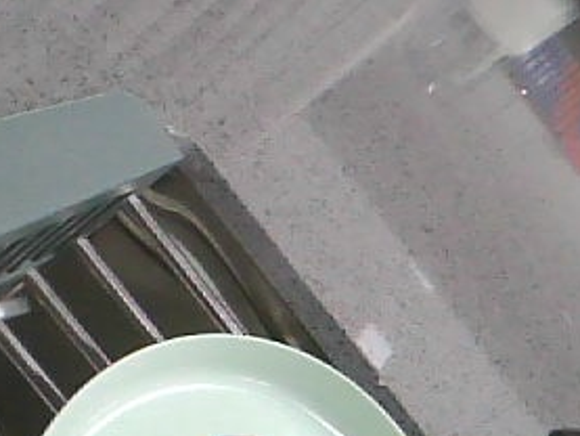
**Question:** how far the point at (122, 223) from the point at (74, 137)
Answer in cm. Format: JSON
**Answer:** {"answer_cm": 4.7}

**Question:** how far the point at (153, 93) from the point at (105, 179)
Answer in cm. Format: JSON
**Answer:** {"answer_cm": 9.1}

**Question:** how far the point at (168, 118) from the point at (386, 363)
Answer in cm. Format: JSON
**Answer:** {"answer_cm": 15.4}

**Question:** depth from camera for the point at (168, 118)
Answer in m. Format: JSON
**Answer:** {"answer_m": 0.480}

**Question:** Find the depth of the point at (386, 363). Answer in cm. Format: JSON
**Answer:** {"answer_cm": 49.6}

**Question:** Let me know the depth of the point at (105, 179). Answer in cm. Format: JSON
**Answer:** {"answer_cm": 40.3}

